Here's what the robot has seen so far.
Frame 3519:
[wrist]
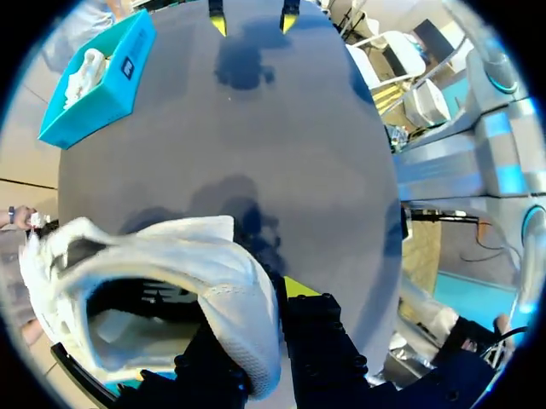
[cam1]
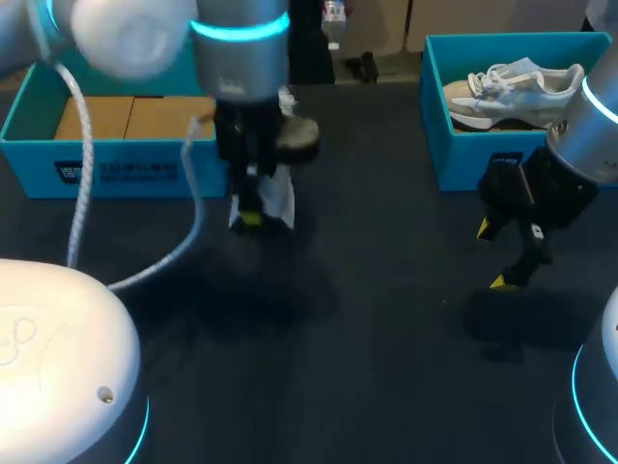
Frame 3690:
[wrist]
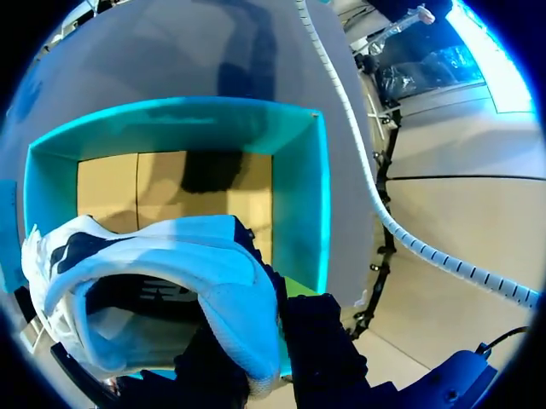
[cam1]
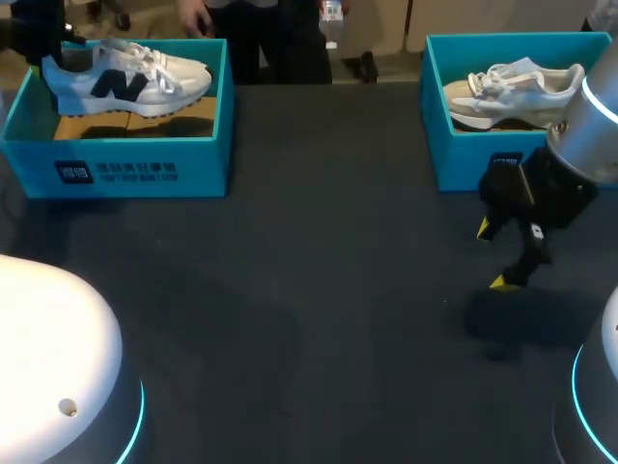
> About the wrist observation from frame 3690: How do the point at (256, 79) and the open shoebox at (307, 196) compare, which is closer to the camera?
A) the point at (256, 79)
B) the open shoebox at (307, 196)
B
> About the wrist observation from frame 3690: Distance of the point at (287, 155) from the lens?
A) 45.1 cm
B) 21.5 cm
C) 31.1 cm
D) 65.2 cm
B
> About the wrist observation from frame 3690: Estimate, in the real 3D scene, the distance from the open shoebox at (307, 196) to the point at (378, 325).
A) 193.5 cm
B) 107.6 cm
A
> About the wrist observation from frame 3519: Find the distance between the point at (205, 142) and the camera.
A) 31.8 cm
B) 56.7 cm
A
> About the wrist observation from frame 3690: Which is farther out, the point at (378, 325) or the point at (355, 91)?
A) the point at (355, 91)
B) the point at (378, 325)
B
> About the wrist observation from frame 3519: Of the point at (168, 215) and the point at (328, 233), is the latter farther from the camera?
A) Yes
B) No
A
